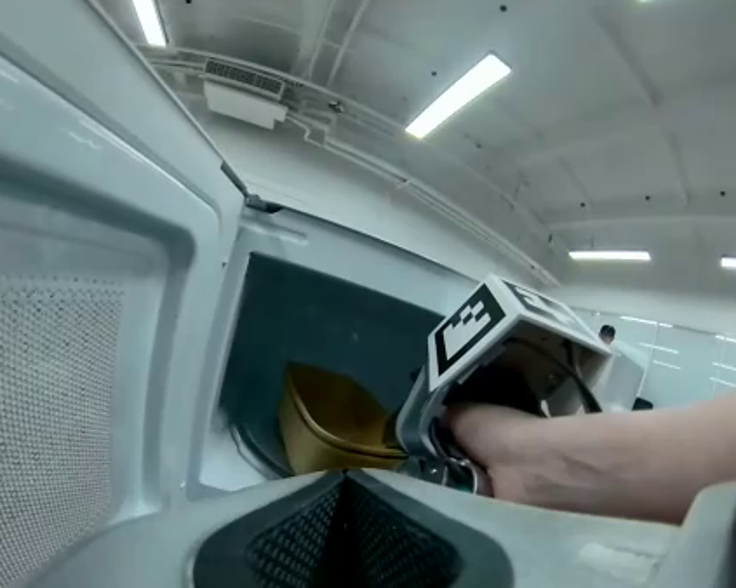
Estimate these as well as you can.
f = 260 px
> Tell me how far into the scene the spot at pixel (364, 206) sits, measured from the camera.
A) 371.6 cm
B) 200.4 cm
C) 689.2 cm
A)
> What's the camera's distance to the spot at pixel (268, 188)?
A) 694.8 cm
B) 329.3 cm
B)
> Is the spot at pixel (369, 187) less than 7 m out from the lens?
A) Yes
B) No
A)
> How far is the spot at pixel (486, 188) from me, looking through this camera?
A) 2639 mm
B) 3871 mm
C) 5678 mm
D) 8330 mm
B)
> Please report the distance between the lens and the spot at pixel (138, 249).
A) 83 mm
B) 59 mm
A)
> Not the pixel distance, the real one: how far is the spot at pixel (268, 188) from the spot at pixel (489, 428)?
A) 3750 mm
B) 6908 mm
A)
